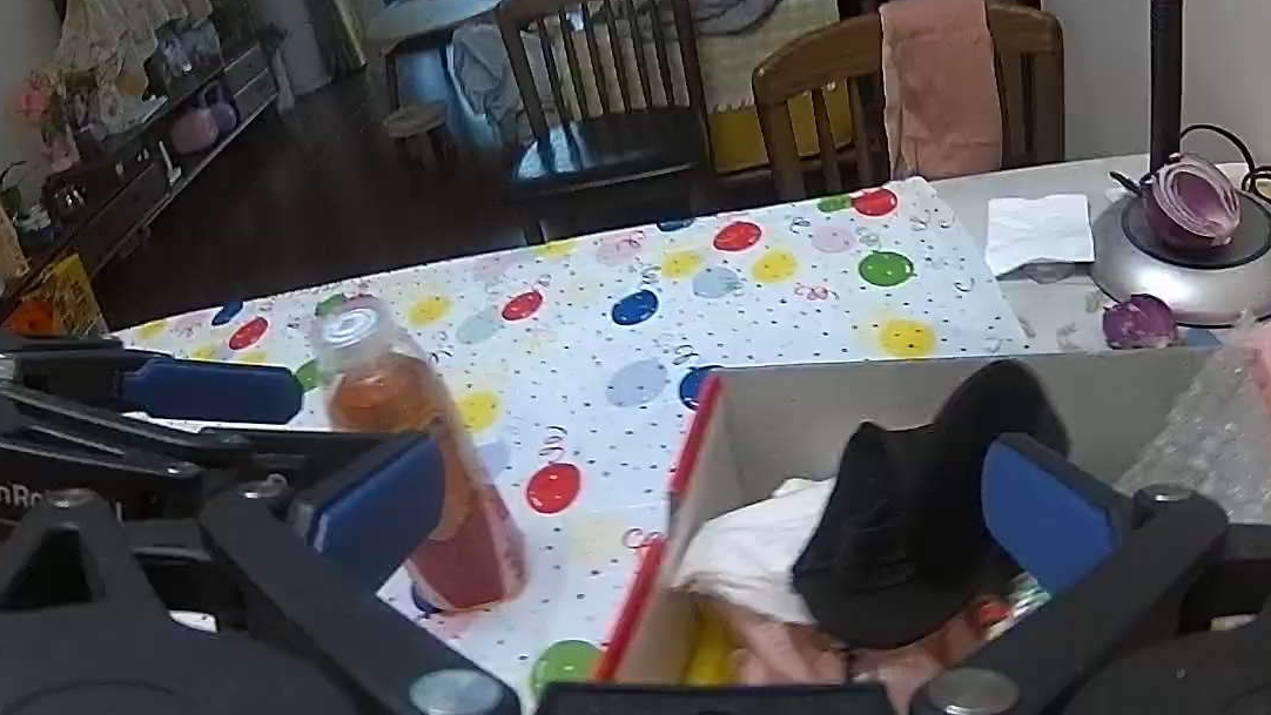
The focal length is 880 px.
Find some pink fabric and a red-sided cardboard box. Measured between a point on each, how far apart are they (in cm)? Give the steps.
Pink fabric: at (935, 39), depth ≈ 112.7 cm
Red-sided cardboard box: at (766, 425), depth ≈ 43.6 cm
Difference in the image plane ≈ 44.5 cm
Depth difference = 112.7 - 43.6 = 69.1 cm
Straight-line distance = √(difference in the image plane² + depth difference²) = √(44.5² + 69.1²) = 82.2 cm
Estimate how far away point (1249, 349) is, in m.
0.353
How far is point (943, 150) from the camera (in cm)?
117.5
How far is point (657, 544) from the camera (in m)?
0.339
